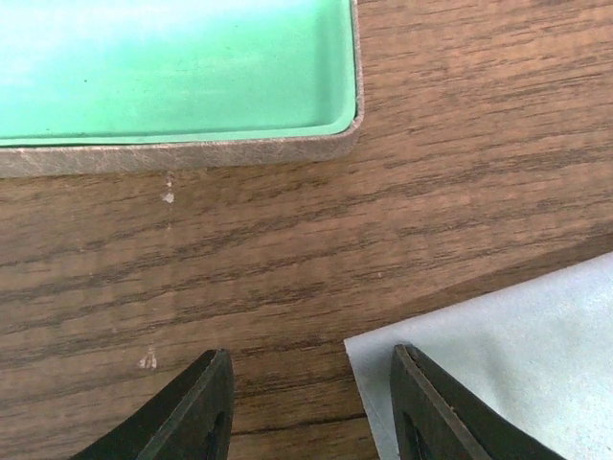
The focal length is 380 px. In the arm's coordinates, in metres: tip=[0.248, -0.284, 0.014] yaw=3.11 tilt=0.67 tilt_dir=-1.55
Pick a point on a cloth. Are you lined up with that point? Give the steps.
Cloth: pixel (529, 345)
Where the gripper would land if lowered vertically: (313, 367)
Gap right in the picture ≈ 0.054 m
Gap up in the picture ≈ 0.006 m
Picture right, in the arm's axes = (cos(yaw), sin(yaw)) = (cos(3.11), sin(3.11)) = (-1.000, 0.032)
Picture up, in the arm's axes = (-sin(yaw), cos(yaw)) = (-0.032, -1.000)
Move = gap right * picture right + gap up * picture up = 0.054 * (-1.000, 0.032) + 0.006 * (-0.032, -1.000) = (-0.054, -0.004) m
New position = tip + move = (0.248, -0.284) + (-0.054, -0.004) = (0.194, -0.288) m
Distance to move = sqrt((-0.054)^2 + (-0.004)^2) = 0.054 m
Lined up (within 0.02 m)? 0.054 >= 0.02, so no
